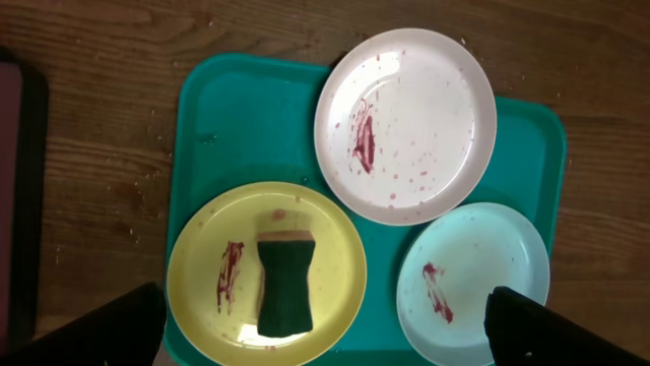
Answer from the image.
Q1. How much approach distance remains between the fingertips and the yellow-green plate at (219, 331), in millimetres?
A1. Approximately 155 mm.

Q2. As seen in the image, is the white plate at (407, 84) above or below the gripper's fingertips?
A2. Above.

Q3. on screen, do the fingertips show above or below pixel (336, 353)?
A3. Above.

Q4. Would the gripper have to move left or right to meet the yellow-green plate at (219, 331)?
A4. Left.

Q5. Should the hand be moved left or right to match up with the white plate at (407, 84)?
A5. Right.

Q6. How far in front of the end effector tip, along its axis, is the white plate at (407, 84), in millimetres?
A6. Approximately 262 mm.

